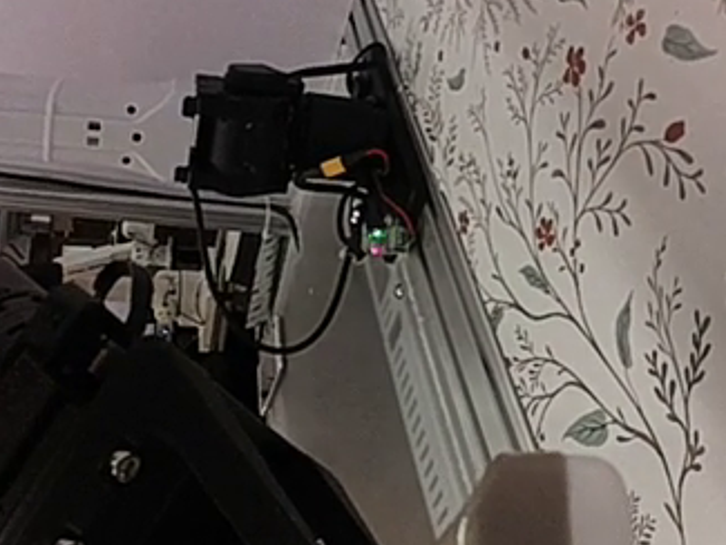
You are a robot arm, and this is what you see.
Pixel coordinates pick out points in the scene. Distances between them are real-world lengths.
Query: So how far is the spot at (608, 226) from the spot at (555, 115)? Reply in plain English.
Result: About 73 millimetres apart.
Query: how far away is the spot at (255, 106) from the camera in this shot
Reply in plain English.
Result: Estimated at 491 millimetres.
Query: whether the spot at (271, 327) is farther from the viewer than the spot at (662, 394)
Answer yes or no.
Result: yes
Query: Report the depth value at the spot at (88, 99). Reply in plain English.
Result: Maybe 467 millimetres.
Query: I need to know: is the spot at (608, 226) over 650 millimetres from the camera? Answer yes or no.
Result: no
